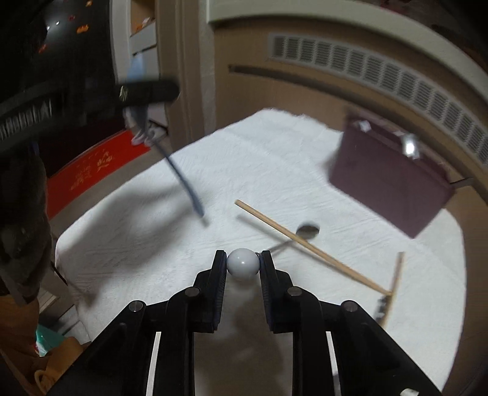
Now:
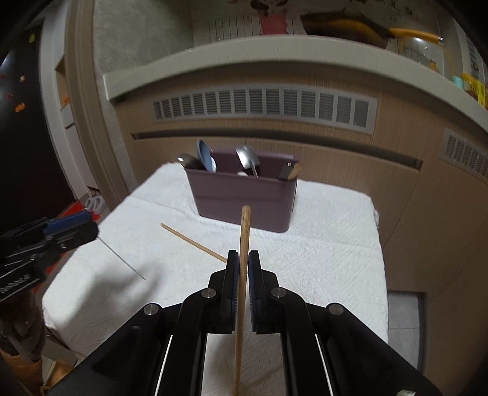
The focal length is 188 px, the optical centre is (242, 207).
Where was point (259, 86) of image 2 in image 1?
[414, 73]
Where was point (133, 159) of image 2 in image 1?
[220, 94]
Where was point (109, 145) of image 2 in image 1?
[197, 69]
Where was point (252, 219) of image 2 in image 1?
[397, 213]
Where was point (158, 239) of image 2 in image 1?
[278, 200]
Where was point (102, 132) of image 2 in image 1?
[193, 53]
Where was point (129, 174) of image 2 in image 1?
[210, 108]
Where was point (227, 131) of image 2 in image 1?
[363, 101]
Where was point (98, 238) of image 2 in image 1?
[170, 172]
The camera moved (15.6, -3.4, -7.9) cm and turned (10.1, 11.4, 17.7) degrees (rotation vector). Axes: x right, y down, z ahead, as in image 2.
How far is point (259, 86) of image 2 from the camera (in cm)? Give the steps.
Match in image 1: (414, 73)
Lens distortion: too large to triangulate
Estimated depth ≈ 33.7 cm
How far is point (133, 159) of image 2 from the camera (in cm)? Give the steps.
Match in image 1: (220, 94)
Lens distortion: too large to triangulate
Estimated depth ≈ 63.7 cm
